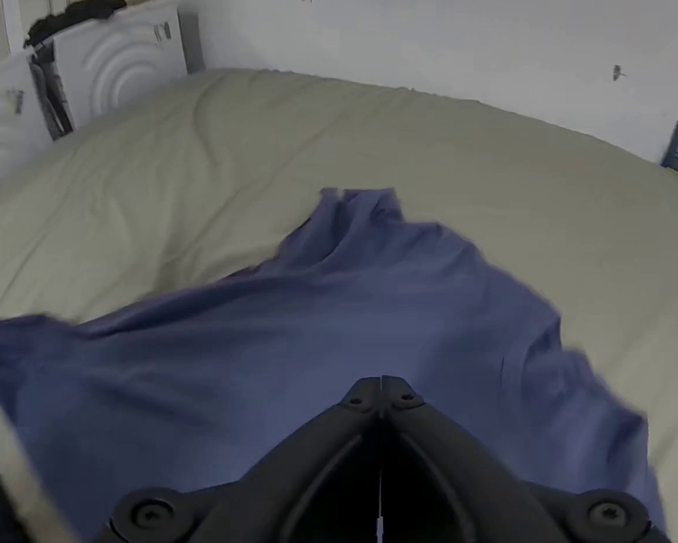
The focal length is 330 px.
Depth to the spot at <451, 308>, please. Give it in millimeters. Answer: 303 millimeters.
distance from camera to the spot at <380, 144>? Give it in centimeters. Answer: 54.8 centimeters.
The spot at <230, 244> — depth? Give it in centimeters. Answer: 38.4 centimeters.
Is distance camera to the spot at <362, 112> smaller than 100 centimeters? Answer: Yes.
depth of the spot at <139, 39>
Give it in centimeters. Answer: 91.9 centimeters.
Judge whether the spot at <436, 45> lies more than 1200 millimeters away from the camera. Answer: No.
